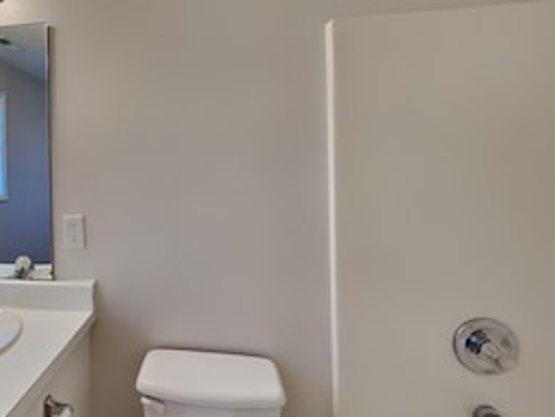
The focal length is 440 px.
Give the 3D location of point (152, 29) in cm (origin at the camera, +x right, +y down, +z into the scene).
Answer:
(-44, -60, 138)

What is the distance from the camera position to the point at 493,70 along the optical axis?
1423 millimetres

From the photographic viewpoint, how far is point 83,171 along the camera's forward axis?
1.39 metres

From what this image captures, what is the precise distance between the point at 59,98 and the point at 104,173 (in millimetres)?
312

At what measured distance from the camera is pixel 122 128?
4.56 feet

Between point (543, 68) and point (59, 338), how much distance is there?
61.4 inches

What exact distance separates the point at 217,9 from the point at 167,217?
2.30ft

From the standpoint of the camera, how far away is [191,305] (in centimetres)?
145

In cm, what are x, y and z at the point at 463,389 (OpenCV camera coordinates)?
(48, 52, 146)

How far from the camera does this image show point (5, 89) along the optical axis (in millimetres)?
1328

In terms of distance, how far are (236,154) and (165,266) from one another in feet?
1.47

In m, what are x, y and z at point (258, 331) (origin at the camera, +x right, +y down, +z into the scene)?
(-0.10, 0.40, 1.47)

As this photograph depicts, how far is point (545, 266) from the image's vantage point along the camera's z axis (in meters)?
1.48

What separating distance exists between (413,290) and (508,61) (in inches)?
27.3

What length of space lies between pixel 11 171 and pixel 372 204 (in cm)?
120

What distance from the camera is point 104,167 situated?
1.39m

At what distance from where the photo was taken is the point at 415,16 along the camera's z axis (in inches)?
54.9

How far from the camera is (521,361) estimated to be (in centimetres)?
147
